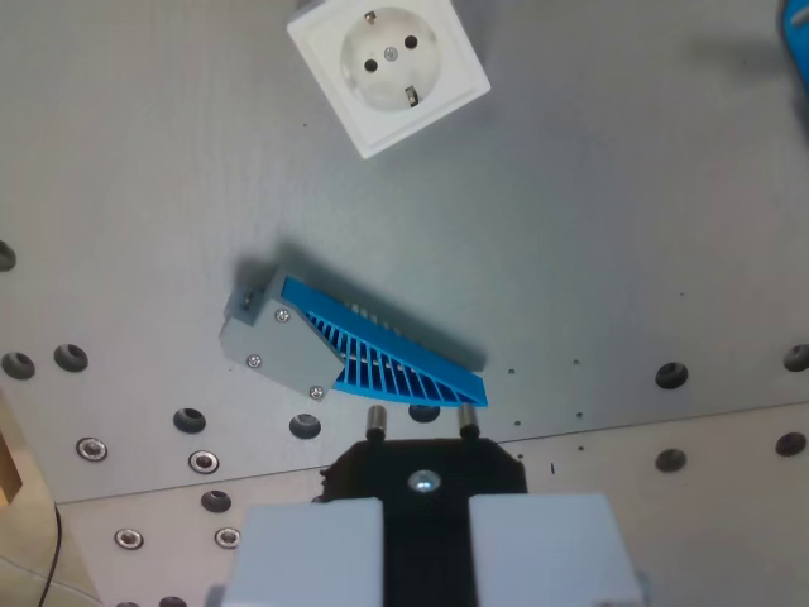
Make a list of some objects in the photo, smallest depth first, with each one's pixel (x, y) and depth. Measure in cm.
- white power socket: [389, 70], 32.2 cm
- blue plastic part: [381, 363], 40.1 cm

